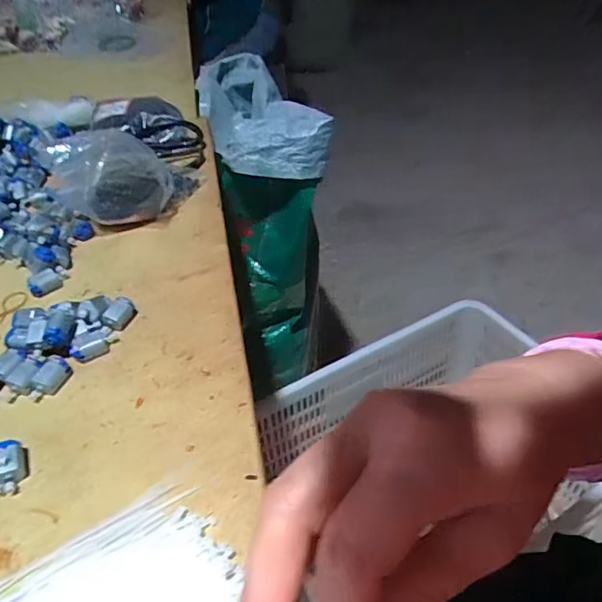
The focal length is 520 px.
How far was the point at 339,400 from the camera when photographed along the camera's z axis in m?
0.984

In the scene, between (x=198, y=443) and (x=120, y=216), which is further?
(x=120, y=216)

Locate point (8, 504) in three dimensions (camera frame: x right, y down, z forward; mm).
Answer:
(-189, 132, 334)

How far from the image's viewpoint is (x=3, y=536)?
0.319 m

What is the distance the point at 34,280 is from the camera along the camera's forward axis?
1.576 ft

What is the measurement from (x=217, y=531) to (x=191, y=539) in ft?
0.051

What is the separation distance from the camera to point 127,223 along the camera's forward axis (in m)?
0.553

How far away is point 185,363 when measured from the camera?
40.8 cm

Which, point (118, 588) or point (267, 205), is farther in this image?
point (267, 205)

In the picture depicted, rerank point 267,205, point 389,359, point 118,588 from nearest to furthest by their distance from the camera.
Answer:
point 118,588, point 267,205, point 389,359

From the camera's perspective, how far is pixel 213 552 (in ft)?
0.962

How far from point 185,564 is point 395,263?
1.385m

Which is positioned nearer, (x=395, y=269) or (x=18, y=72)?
(x=18, y=72)

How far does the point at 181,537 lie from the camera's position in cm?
30.4

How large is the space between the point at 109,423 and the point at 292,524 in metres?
0.256

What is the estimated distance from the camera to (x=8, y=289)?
1.637 ft

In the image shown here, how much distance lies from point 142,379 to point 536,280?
1603 millimetres

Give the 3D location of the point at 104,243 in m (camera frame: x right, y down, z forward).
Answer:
(-0.202, -0.059, 0.532)

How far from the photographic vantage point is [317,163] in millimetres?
682

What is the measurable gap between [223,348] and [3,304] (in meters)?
0.227

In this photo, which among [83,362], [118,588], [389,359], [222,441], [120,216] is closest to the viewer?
[118,588]

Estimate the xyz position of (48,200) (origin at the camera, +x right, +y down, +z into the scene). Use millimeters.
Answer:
(-291, -117, 597)

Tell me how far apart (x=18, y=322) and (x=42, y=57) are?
3.041 feet
